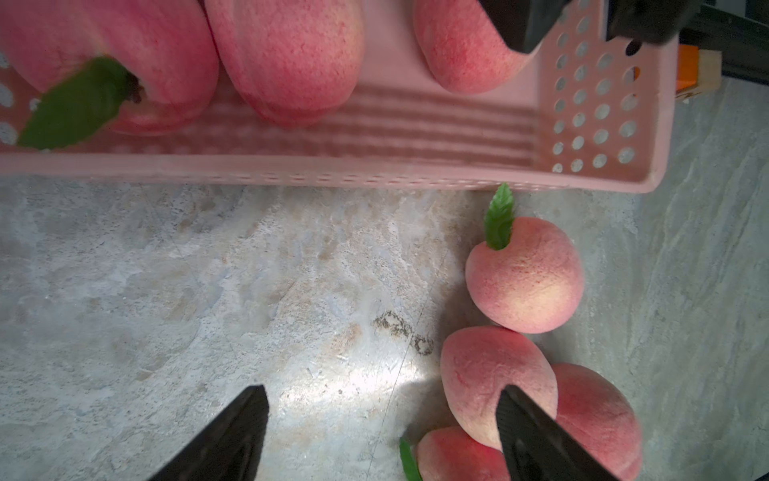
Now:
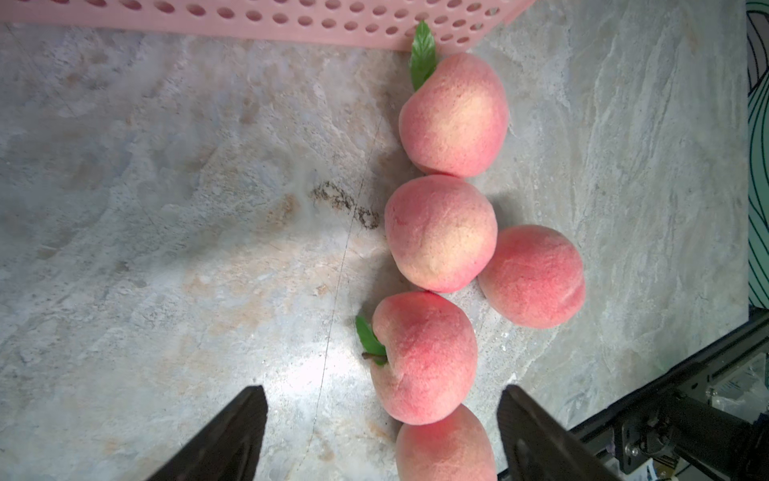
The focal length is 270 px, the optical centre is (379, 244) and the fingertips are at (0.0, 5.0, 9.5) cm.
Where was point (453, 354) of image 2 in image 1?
out of view
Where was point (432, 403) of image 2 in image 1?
out of view
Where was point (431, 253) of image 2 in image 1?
[490, 425]
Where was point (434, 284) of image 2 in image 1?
[487, 445]
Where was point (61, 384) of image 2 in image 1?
out of view
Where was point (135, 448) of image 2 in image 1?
out of view
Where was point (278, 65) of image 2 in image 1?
[359, 205]
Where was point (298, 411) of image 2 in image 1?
out of view
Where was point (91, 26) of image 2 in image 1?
[204, 183]
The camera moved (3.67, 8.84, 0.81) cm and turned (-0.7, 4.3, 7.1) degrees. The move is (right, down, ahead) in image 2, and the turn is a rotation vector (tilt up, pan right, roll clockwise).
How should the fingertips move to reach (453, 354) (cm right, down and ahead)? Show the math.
Match in image 1: out of view, so can't triangulate
Depth by eye ~ 16.1 cm
Right of the camera ~ 4.4 cm
Down from the camera ~ 6.2 cm
Offset = (right, down, depth) - fingertips = (4.4, 6.2, 16.1) - (0.0, 5.0, 9.5) = (4.4, 1.2, 6.6) cm
Would closing now pinch that exact spot? no
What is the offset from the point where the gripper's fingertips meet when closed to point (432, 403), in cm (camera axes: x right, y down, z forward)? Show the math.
Match in image 1: out of view, so can't triangulate
Depth by eye ~ 16.1 cm
Right of the camera ~ 3.1 cm
Down from the camera ~ 8.9 cm
Offset = (right, down, depth) - fingertips = (3.1, 8.9, 16.1) - (0.0, 5.0, 9.5) = (3.1, 3.9, 6.6) cm
Would closing now pinch that exact spot? no
